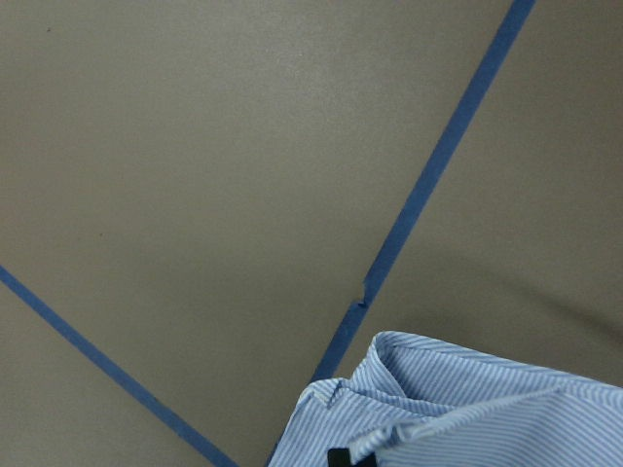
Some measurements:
Any idea how far the surface at 515,49 is from the striped cloth @ 467,410 in inches?
Answer:
6.9 in
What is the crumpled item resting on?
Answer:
It is resting on a flat, brownish surface marked with blue lines.
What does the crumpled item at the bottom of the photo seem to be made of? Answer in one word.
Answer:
Fabric
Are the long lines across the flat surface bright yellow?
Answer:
No, they are blue.
between the striped cloth @ 467,410 and the surface at 280,40 which is further from camera
Answer:
the surface at 280,40
Depth of the surface at 527,340 from the viewer in inches?
Answer:
8.2 in
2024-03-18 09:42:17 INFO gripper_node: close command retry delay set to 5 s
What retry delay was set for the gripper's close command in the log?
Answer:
The retry delay was set to 5 s.
